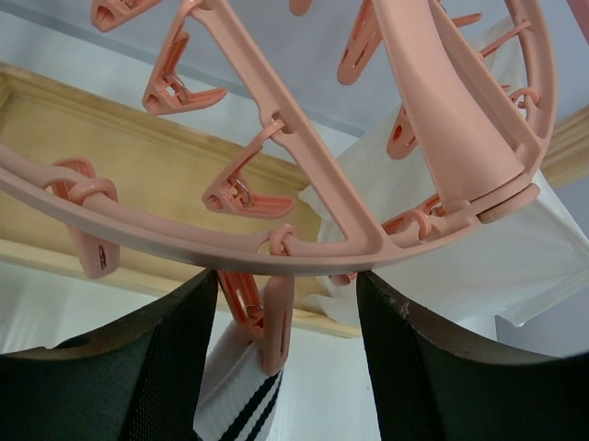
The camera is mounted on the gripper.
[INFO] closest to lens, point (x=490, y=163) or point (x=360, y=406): point (x=490, y=163)
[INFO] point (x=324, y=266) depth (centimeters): 11.4
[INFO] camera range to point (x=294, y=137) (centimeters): 11.6
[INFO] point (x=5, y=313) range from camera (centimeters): 41.2
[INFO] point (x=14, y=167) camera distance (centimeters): 10.4
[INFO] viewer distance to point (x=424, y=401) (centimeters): 7.4
